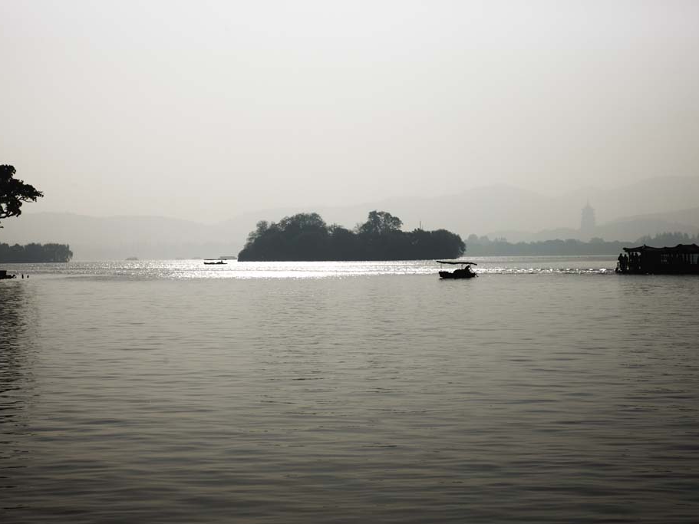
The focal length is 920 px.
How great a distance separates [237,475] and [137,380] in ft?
41.1

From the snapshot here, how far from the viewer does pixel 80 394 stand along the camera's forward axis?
23.5 metres

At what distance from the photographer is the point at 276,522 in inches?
466

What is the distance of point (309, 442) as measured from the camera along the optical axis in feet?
56.5

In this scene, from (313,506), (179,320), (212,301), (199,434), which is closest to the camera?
(313,506)

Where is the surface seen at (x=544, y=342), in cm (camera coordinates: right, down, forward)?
(791, 327, 3713)

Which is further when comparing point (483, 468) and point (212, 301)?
point (212, 301)

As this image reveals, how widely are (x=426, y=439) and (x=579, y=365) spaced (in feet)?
42.7

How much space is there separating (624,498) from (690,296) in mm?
68395

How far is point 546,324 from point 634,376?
21.0 meters

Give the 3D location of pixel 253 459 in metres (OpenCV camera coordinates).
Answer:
(-1.64, 3.36, 15.65)

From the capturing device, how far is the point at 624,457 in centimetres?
1554

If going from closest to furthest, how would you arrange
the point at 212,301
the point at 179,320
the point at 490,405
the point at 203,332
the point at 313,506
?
the point at 313,506, the point at 490,405, the point at 203,332, the point at 179,320, the point at 212,301

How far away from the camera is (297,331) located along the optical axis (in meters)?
44.7

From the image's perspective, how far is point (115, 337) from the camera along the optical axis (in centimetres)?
4118

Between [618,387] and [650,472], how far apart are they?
10.1m

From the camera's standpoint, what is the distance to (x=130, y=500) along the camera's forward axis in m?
13.0

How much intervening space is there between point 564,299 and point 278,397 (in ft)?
178

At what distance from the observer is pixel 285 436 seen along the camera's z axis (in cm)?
1778

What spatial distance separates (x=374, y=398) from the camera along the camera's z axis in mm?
22729

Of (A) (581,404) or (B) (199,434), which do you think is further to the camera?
(A) (581,404)

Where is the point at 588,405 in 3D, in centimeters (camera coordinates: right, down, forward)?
(555, 333, 2119)

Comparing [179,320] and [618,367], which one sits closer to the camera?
[618,367]
